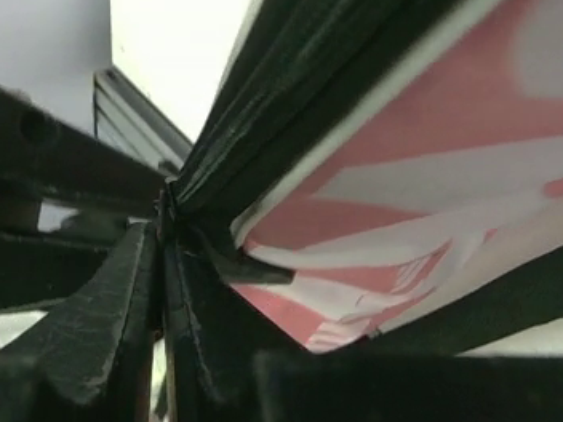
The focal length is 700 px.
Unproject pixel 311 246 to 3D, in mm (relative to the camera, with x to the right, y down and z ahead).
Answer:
(7, 9, 179)

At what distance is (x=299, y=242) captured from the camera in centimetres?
17.3

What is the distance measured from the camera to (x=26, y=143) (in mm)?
148

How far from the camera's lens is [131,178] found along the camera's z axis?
16.3cm

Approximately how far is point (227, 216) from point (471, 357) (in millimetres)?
108

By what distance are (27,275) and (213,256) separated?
42 millimetres

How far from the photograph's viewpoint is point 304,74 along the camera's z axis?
0.319 feet

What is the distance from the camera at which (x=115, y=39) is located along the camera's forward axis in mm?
701

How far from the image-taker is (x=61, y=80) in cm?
77.2

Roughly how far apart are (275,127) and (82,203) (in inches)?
2.62

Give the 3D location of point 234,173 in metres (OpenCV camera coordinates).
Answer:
(-0.009, -0.007, 0.124)

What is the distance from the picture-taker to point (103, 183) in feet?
0.518

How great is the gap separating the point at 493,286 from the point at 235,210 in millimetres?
195

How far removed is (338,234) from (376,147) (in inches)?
1.84

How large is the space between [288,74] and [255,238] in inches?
2.68

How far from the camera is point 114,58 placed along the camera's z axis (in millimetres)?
719

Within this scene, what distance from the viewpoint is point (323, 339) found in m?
0.267

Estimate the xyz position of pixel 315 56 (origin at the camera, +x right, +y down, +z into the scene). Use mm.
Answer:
(4, -21, 94)
